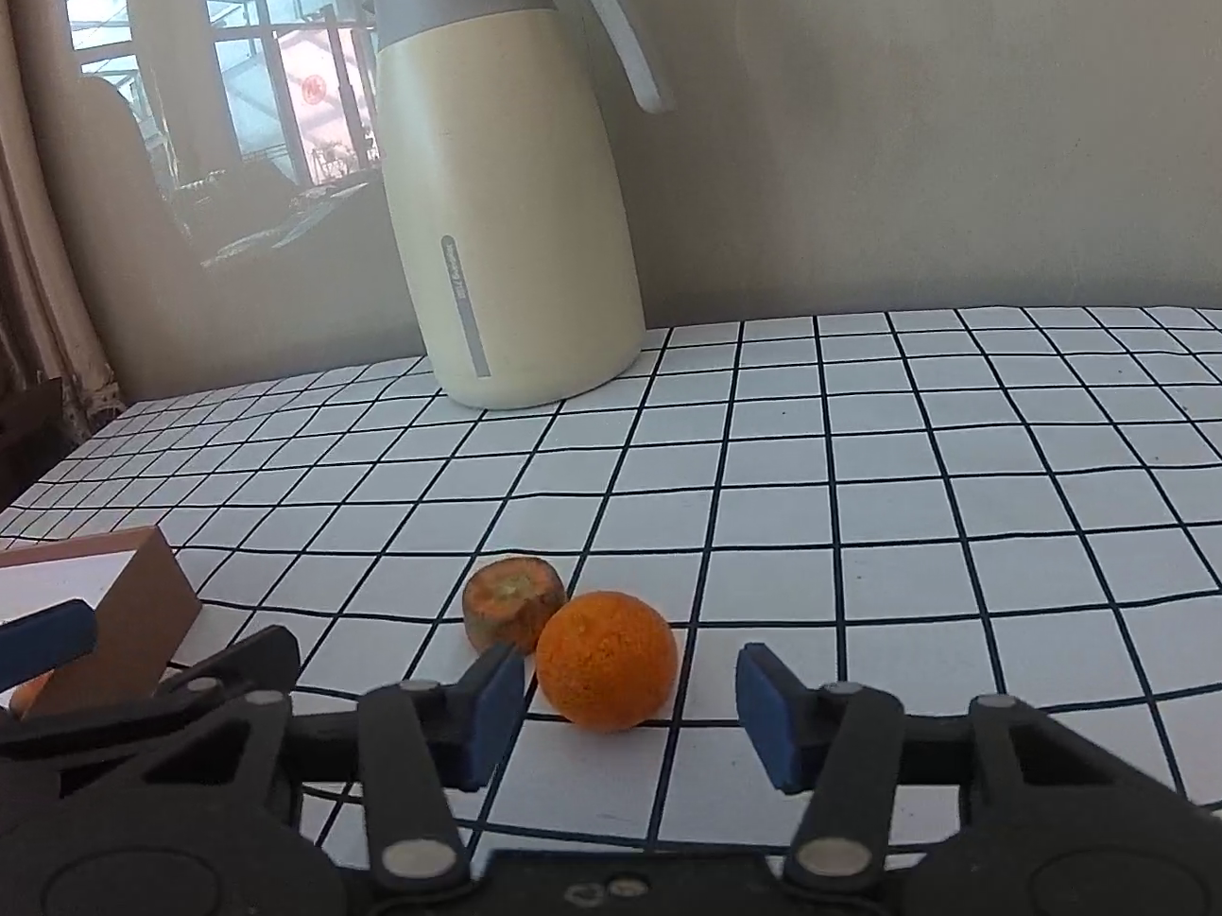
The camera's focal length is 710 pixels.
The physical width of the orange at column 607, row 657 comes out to 1.5 in.
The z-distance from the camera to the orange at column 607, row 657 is 7.0 in.
